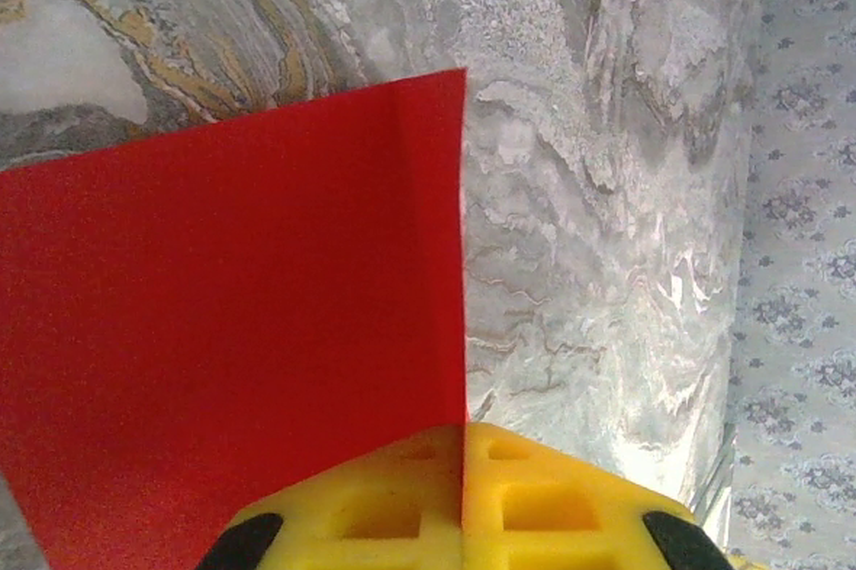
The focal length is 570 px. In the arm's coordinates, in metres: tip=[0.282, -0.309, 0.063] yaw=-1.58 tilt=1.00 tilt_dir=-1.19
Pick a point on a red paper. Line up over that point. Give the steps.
Red paper: at (222, 305)
Going straight down, the gripper lands at: (281, 395)
Gap right in the picture ≈ -0.012 m
Gap up in the picture ≈ 0.022 m
Picture right, in the arm's axes = (cos(yaw), sin(yaw)) = (cos(-1.58), sin(-1.58)) = (-0.009, -1.000)
Picture up, in the arm's axes = (-sin(yaw), cos(yaw)) = (1.000, -0.009)
Move = gap right × picture right + gap up × picture up = -0.012 × (-0.009, -1.000) + 0.022 × (1.000, -0.009) = (0.022, 0.012) m
New position = tip + move = (0.282, -0.309) + (0.022, 0.012) = (0.304, -0.297) m
Distance to move = √(0.022² + 0.012²) = 0.025 m
Lined up before moving (within 0.02 m)? 0.025 ≥ 0.02, so no
